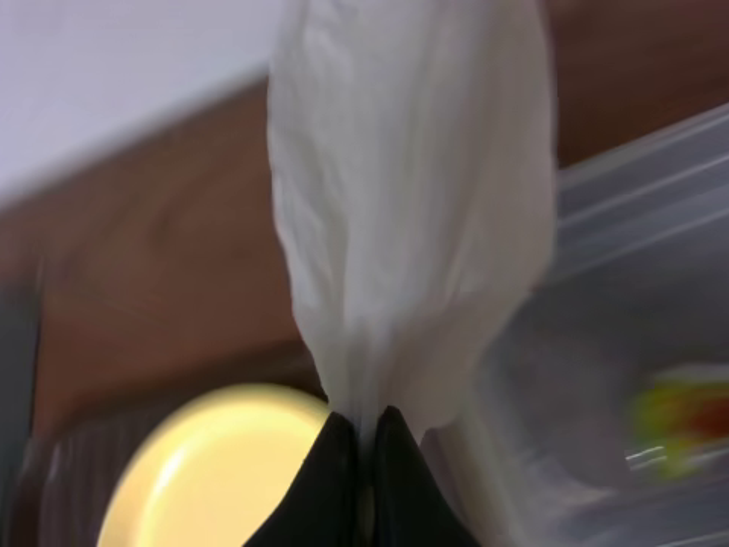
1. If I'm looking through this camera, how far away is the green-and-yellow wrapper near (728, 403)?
Estimated at 225 mm.
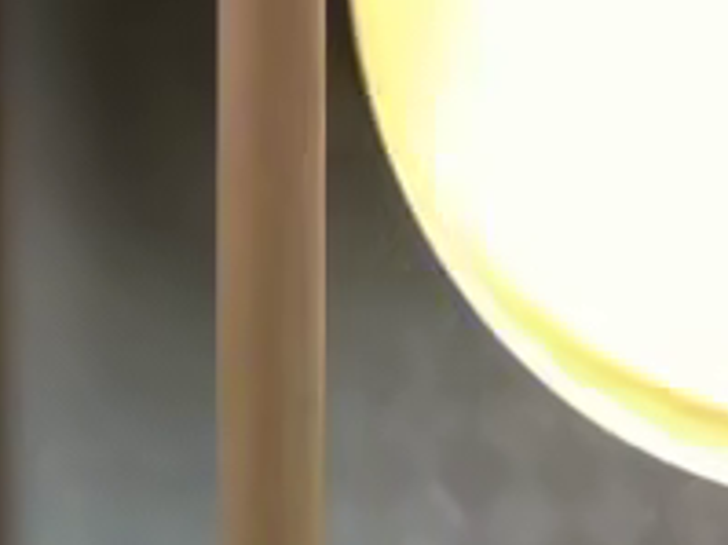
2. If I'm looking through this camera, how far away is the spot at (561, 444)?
Estimated at 218 mm.
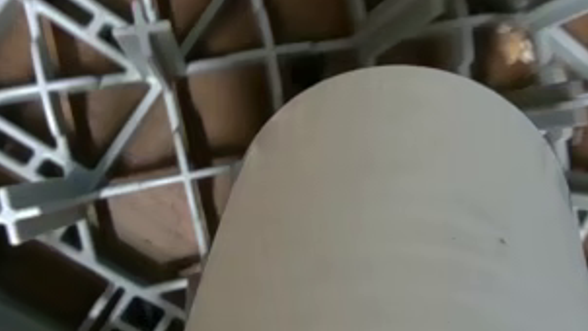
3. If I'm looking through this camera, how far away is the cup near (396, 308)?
Estimated at 74 mm.
